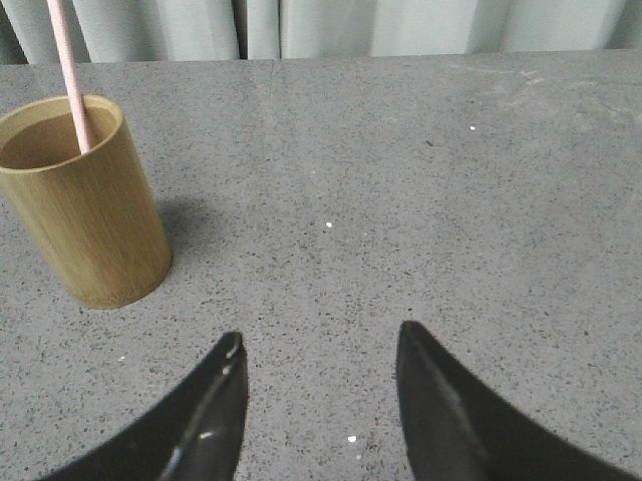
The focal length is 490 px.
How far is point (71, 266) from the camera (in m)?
0.320
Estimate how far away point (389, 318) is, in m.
0.348
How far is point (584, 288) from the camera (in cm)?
36.2
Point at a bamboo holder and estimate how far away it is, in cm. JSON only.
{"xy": [85, 205], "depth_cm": 28.9}
